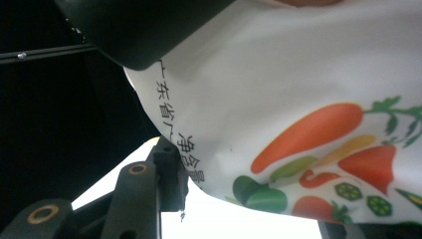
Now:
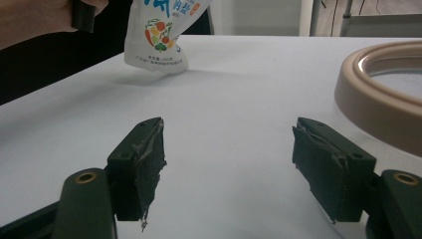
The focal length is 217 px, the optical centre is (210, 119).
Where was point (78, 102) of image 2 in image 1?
out of view
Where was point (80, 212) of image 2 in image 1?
on the gripper
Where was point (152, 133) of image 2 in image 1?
on the gripper
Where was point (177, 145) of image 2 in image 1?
out of view
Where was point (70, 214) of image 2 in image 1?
on the gripper
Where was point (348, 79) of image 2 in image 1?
moved
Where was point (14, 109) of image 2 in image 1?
out of view
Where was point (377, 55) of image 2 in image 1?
out of view
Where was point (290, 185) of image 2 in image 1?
out of view
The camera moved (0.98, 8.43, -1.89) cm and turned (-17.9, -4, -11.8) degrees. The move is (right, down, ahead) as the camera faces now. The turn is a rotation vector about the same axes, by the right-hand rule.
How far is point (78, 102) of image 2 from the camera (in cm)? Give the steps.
Same point in image 1: out of view, so can't triangulate
Depth ≈ 31.6 cm
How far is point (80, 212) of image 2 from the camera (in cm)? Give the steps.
Same point in image 1: it moves with the camera, so can't triangulate
Depth ≈ 5.3 cm
